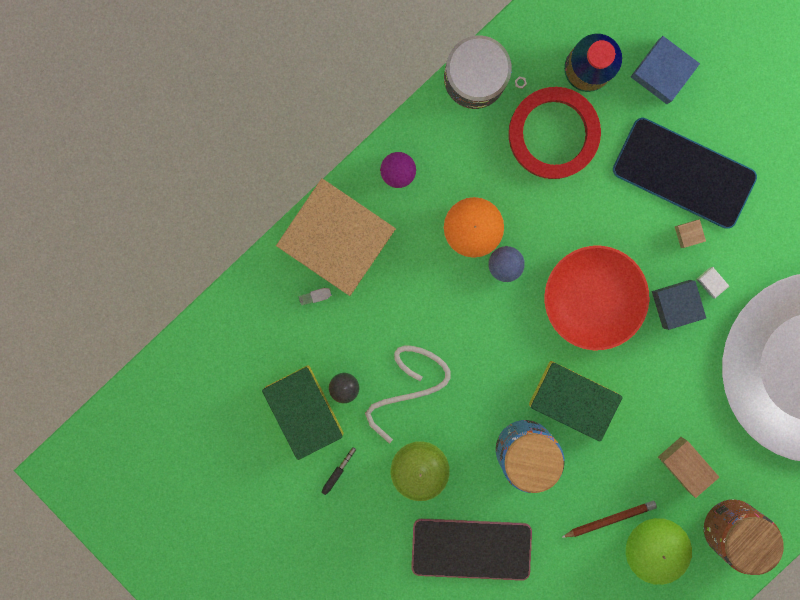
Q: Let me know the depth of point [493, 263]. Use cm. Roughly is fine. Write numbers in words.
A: two hundred centimetres
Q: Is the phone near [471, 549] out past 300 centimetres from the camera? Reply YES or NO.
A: NO
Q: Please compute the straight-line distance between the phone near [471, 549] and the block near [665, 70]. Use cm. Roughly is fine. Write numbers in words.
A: sixty-one centimetres
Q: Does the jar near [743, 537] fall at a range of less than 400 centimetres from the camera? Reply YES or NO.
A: YES
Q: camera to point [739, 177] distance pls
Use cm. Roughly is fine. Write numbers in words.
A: two hundred two centimetres
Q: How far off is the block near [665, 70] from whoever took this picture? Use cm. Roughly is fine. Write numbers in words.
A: one hundred ninety-nine centimetres
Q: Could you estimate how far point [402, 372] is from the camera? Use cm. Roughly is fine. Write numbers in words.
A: two hundred four centimetres
